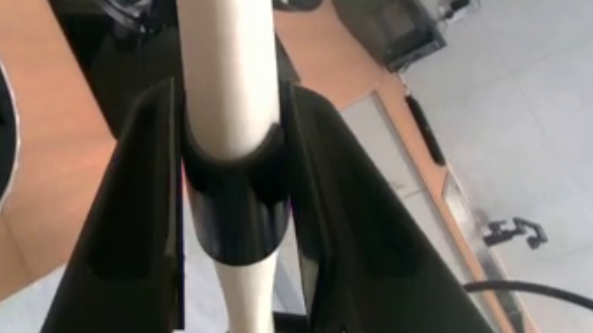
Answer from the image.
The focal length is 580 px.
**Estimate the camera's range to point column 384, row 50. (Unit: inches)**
About 79.6 in from the camera.

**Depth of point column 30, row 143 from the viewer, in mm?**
Somewhere near 502 mm.

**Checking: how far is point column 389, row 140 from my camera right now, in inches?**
It's about 74.1 in away.

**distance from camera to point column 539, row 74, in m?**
The depth is 2.200 m.

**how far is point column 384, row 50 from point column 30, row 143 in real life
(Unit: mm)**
Roughly 1655 mm in a straight line.

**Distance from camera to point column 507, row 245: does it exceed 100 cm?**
Yes.

